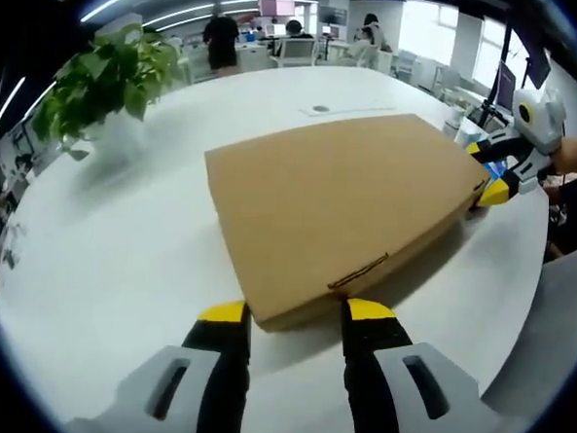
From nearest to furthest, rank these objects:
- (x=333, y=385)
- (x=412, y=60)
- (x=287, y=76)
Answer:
(x=333, y=385) → (x=287, y=76) → (x=412, y=60)

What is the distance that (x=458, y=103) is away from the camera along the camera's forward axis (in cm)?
149.6

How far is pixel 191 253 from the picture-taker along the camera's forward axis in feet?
0.694

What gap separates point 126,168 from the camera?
330 millimetres

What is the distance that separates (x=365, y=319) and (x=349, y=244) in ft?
0.149

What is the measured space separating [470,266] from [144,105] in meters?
0.543

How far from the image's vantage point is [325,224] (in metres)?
0.123

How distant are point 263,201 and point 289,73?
835mm

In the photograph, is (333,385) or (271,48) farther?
(271,48)

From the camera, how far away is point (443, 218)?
0.407 feet

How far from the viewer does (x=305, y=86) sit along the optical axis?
58.2 centimetres

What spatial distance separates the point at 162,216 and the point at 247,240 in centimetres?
19.8

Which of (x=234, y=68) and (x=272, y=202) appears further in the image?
(x=234, y=68)

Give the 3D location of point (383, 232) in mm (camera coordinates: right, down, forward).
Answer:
(59, 10, 118)

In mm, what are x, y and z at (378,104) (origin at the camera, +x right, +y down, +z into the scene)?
(257, -324, 492)

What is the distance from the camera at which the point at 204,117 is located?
1.460ft

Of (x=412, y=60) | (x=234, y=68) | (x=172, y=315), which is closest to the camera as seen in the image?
(x=172, y=315)

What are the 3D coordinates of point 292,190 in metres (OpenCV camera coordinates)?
(0.003, -0.018, 0.141)

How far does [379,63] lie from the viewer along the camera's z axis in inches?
114.07

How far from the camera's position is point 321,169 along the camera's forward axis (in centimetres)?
15.4

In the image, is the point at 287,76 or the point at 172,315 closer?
the point at 172,315

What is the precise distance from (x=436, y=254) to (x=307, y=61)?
2.801 metres

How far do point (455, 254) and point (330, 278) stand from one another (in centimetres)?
21.3
